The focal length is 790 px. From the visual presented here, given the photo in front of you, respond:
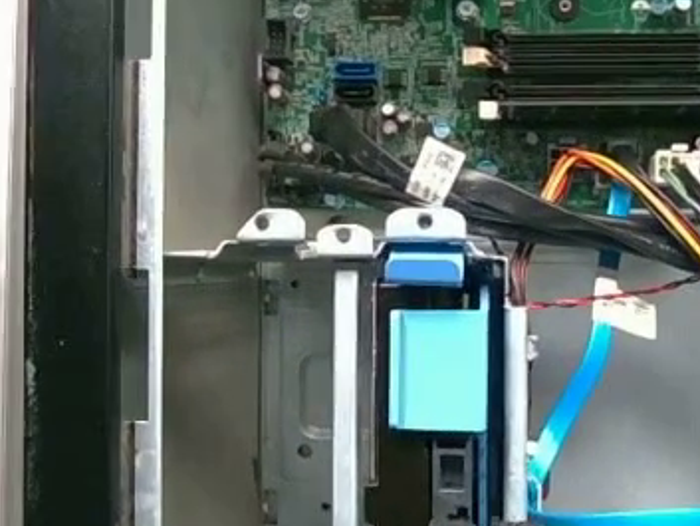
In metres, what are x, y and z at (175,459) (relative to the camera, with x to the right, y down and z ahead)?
(-0.052, 0.059, 0.244)

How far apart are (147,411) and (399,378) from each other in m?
0.054

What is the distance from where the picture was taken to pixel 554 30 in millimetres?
306

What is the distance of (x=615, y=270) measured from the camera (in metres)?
0.259

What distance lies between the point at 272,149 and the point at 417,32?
0.076m

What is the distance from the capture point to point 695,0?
0.968ft

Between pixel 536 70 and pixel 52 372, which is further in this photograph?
pixel 536 70

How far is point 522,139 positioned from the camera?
11.98 inches

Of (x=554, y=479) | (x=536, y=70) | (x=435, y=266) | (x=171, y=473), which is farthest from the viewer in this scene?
(x=554, y=479)

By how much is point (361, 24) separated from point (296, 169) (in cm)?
8.2

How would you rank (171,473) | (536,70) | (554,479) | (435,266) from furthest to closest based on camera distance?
(554,479) > (536,70) > (171,473) > (435,266)

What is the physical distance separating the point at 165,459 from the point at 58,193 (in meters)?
0.099

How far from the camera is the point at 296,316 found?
33.8 centimetres

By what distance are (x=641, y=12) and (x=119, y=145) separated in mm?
220

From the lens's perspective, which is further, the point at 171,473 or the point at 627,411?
the point at 627,411

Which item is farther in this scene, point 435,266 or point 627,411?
point 627,411

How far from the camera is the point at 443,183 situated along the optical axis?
0.244 m

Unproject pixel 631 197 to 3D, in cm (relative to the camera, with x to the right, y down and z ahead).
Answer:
(9.7, -2.3, 26.4)

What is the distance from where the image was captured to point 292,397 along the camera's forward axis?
0.338m

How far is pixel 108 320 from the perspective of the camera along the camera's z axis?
168 millimetres

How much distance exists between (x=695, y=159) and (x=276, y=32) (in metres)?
0.169

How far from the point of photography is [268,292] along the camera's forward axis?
34.0 cm

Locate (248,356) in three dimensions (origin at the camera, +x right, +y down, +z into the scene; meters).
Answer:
(-0.040, 0.037, 0.319)
